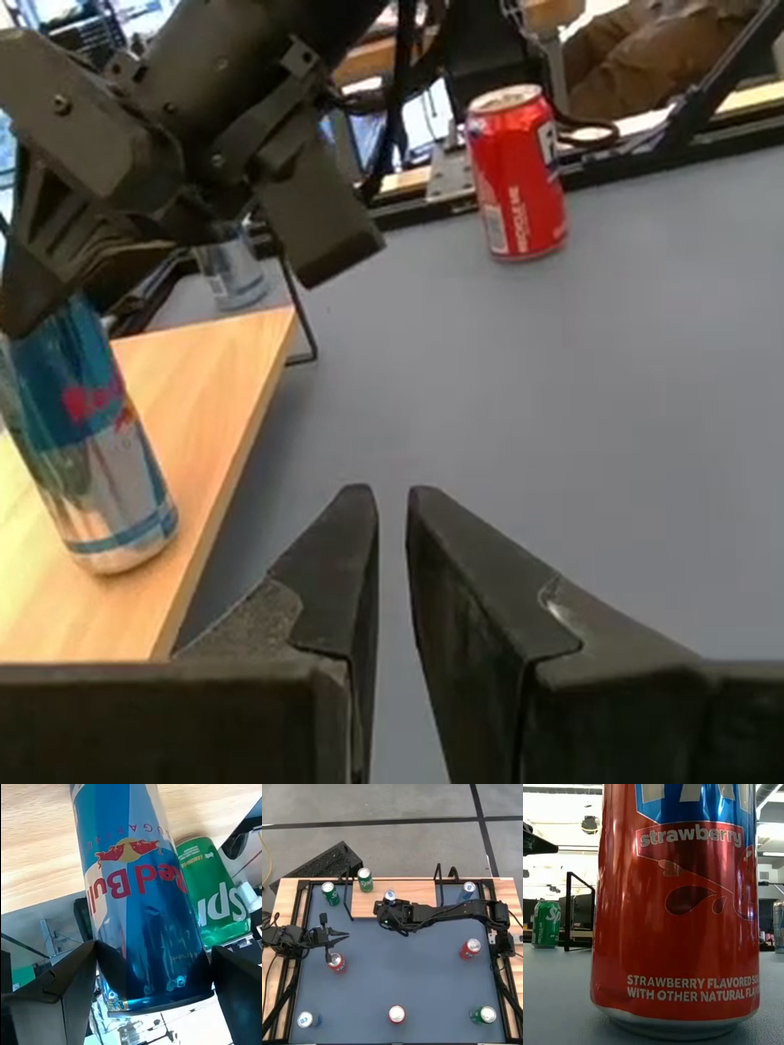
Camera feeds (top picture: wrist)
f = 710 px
The span of the slim blue-and-silver can at (86, 436) from edge to edge is fifty-one millimetres.
Seen from the camera, the slim blue-and-silver can at (86, 436) lies at a depth of two hundred ninety-six millimetres.
